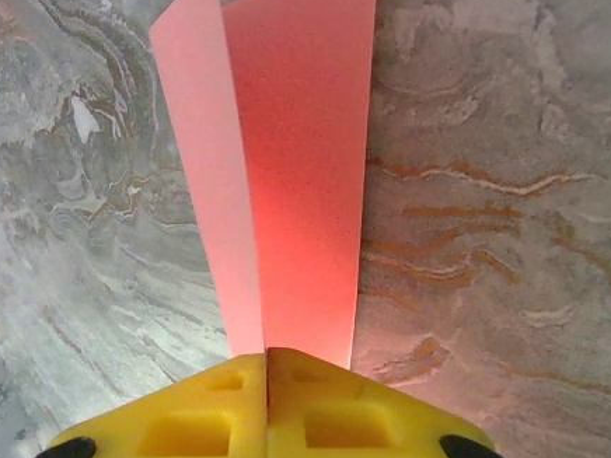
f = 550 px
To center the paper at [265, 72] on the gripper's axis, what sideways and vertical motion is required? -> left by 0.0 centimetres, up by 4.1 centimetres
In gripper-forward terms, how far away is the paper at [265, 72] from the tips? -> 4.4 centimetres
